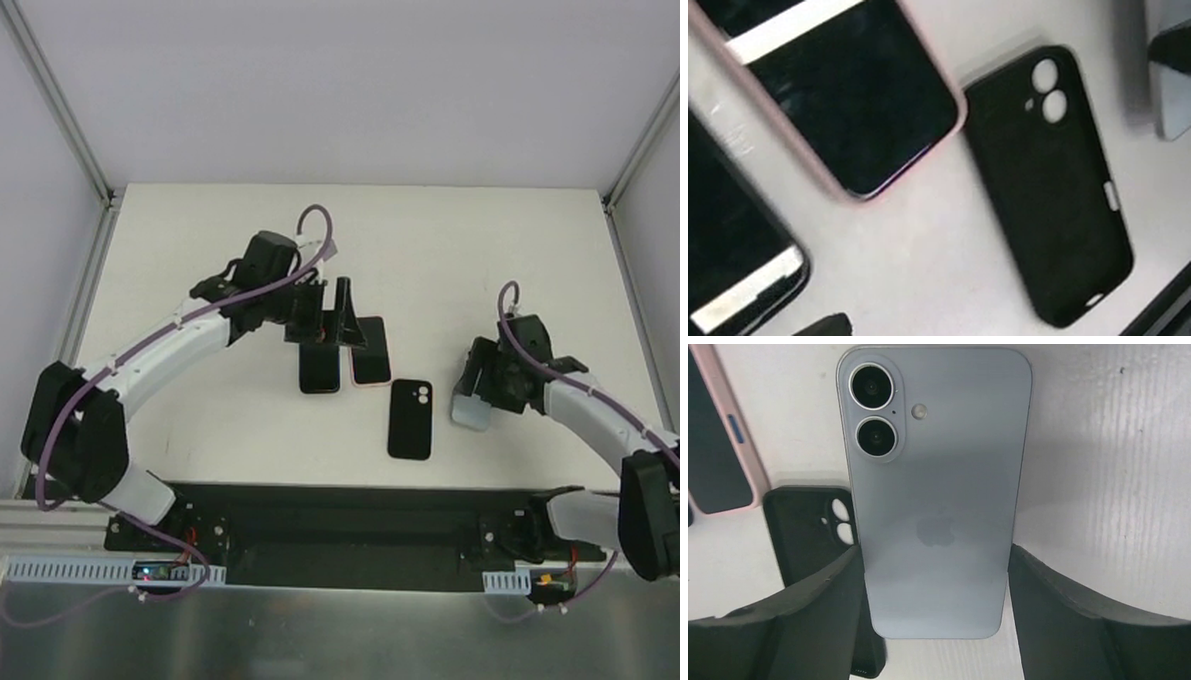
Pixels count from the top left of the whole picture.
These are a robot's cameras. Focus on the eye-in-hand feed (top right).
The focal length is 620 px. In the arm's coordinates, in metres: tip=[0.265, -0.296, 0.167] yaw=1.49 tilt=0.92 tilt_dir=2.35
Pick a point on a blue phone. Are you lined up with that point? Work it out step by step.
Blue phone: at (1179, 14)
Going straight down, the gripper lands at: (800, 237)
Error right in the image ~ 0.207 m
Error up in the image ~ 0.102 m
Image right, in the arm's axes = (cos(yaw), sin(yaw)) = (cos(1.49), sin(1.49)) = (0.081, 0.997)
Image up, in the arm's axes = (-sin(yaw), cos(yaw)) = (-0.997, 0.081)
Move = error right * image right + error up * image up = 0.207 * (0.081, 0.997) + 0.102 * (-0.997, 0.081) = (-0.085, 0.215) m
Target = tip + move = (0.265, -0.296) + (-0.085, 0.215) = (0.180, -0.081) m
Distance to move = sqrt((-0.085)**2 + 0.215**2) = 0.231 m
Lined up (within 0.02 m)? 0.231 >= 0.02, so no
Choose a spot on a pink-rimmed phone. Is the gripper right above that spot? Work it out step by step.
Pink-rimmed phone: at (780, 30)
Going straight down, the gripper lands at: (800, 237)
Error right in the image ~ -0.003 m
Error up in the image ~ 0.081 m
Image right, in the arm's axes = (cos(yaw), sin(yaw)) = (cos(1.49), sin(1.49)) = (0.081, 0.997)
Image up, in the arm's axes = (-sin(yaw), cos(yaw)) = (-0.997, 0.081)
Move = error right * image right + error up * image up = -0.003 * (0.081, 0.997) + 0.081 * (-0.997, 0.081) = (-0.081, 0.004) m
Target = tip + move = (0.265, -0.296) + (-0.081, 0.004) = (0.184, -0.292) m
Distance to move = sqrt((-0.081)**2 + 0.004**2) = 0.081 m
Lined up (within 0.02 m)? 0.081 >= 0.02, so no
